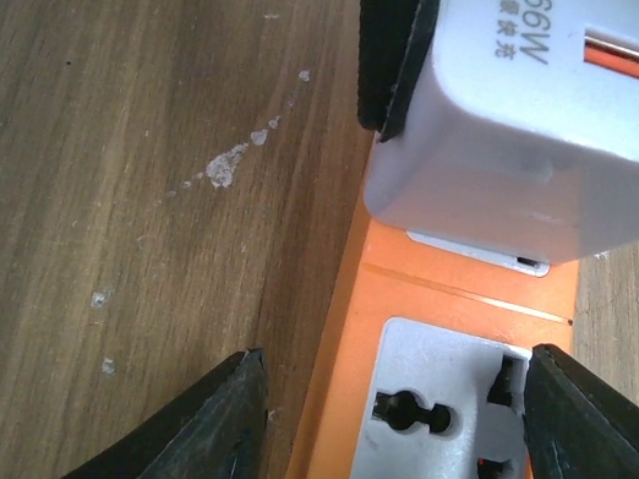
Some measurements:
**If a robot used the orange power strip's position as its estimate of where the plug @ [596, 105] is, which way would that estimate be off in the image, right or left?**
left

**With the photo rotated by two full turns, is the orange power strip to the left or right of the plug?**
left

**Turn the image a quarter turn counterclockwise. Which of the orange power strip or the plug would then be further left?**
the plug

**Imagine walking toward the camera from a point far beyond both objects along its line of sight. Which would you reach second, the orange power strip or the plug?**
the plug

